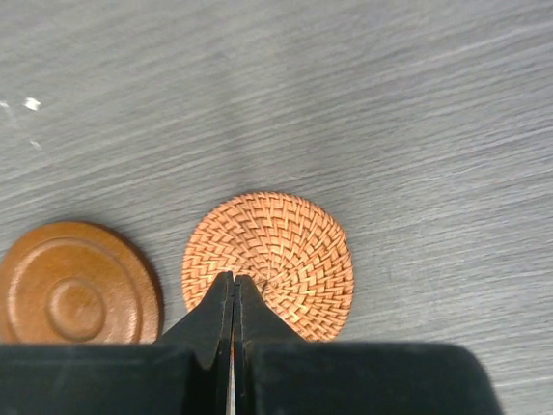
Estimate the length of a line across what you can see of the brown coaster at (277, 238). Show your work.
Physical size ~ 9.3 cm
Opposite edges: (189, 240), (353, 280)
Apparent size = sqrt((353 - 189)**2 + (280 - 240)**2) = 169 px
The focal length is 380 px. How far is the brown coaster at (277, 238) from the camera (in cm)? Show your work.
Distance from the camera = focal length * physical size / apparent size = 380 * 9.3 / 169 = 20.9 cm
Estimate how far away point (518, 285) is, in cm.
19.6
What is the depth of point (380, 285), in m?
0.207
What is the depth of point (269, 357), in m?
0.035
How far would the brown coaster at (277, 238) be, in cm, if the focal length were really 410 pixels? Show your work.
Distance from the camera = focal length * physical size / apparent size = 410 * 9.3 / 169 = 22.6 cm
